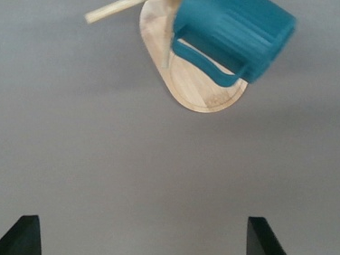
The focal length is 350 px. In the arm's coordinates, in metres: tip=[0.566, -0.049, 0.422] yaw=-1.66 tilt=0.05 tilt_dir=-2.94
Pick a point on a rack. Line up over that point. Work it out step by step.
Rack: pixel (199, 89)
Spot straight below the gripper: (156, 108)
Error right in the picture ≈ 0.071 m
Error up in the picture ≈ 0.032 m
Picture right, in the arm's axes = (cos(yaw), sin(yaw)) = (cos(-1.66), sin(-1.66)) = (-0.089, -0.996)
Picture up, in the arm's axes = (-sin(yaw), cos(yaw)) = (0.996, -0.089)
Move = error right · picture right + error up · picture up = 0.071 · (-0.089, -0.996) + 0.032 · (0.996, -0.089) = (0.026, -0.074) m
Goal = tip + move = (0.566, -0.049) + (0.026, -0.074) = (0.592, -0.123) m
Length of the move = √(0.026² + (-0.074)²) = 0.078 m
Already lined up (within 0.02 m)? 0.078 ≥ 0.02, so no
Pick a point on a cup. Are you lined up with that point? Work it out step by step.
Cup: pixel (236, 21)
Spot straight below the gripper: (156, 108)
Error right in the picture ≈ 0.079 m
Error up in the picture ≈ 0.115 m
Picture right, in the arm's axes = (cos(yaw), sin(yaw)) = (cos(-1.66), sin(-1.66)) = (-0.089, -0.996)
Picture up, in the arm's axes = (-sin(yaw), cos(yaw)) = (0.996, -0.089)
Move = error right · picture right + error up · picture up = 0.079 · (-0.089, -0.996) + 0.115 · (0.996, -0.089) = (0.108, -0.089) m
Goal = tip + move = (0.566, -0.049) + (0.108, -0.089) = (0.674, -0.138) m
Length of the move = √(0.108² + (-0.089)²) = 0.140 m
Lined up (within 0.02 m)? 0.140 ≥ 0.02, so no
